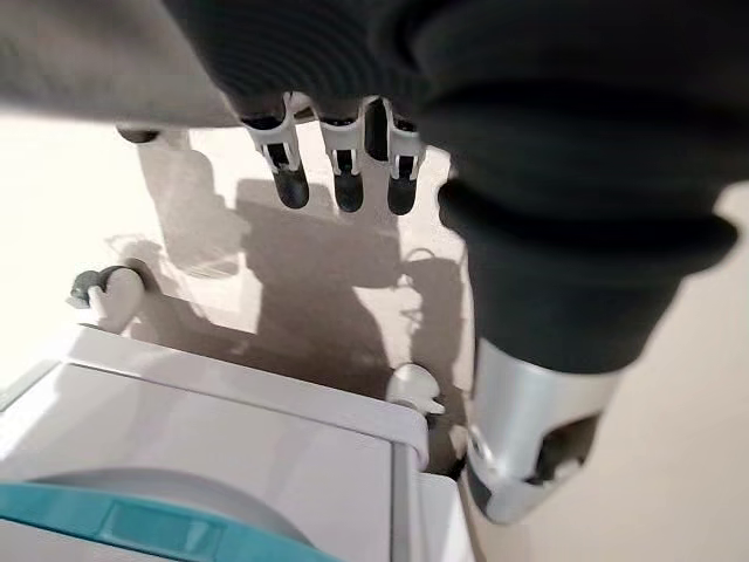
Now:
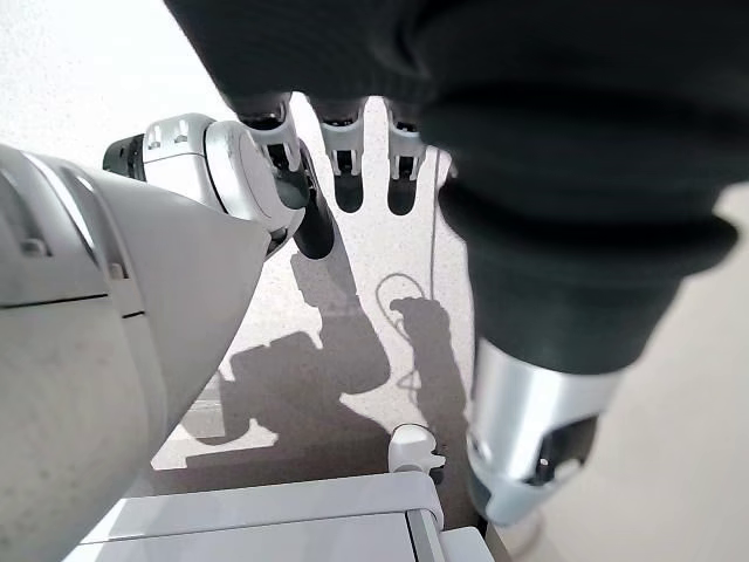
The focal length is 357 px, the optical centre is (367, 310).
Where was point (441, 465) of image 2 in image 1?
[438, 413]
